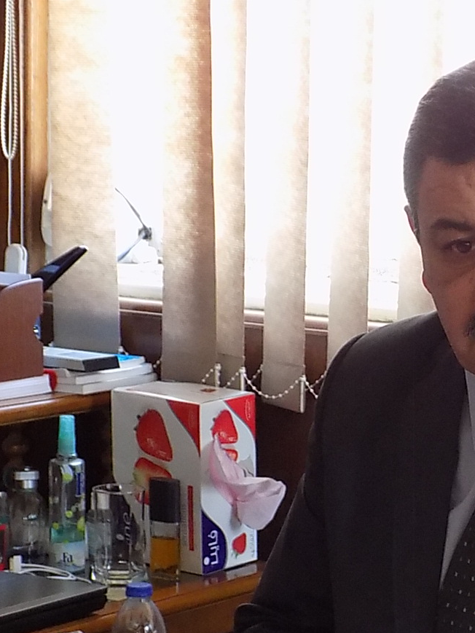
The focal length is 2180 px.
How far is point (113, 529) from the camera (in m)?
2.690
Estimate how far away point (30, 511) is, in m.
2.778
